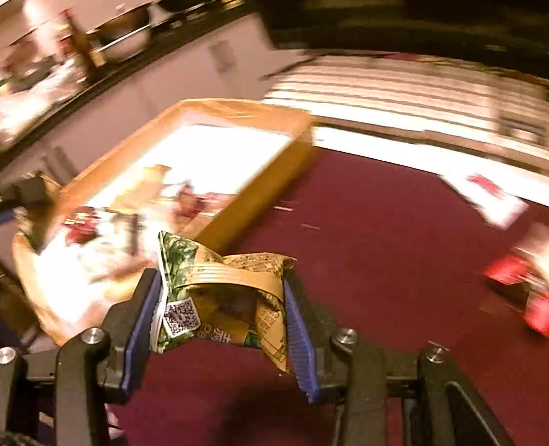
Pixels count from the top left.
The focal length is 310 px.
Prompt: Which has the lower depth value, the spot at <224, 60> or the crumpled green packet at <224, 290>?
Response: crumpled green packet at <224, 290>

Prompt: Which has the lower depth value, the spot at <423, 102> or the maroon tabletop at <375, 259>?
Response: maroon tabletop at <375, 259>

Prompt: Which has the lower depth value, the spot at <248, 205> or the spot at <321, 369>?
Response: spot at <321, 369>

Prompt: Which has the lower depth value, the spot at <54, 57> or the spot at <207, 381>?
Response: spot at <207, 381>

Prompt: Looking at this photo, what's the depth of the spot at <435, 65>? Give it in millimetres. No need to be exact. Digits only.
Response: 302

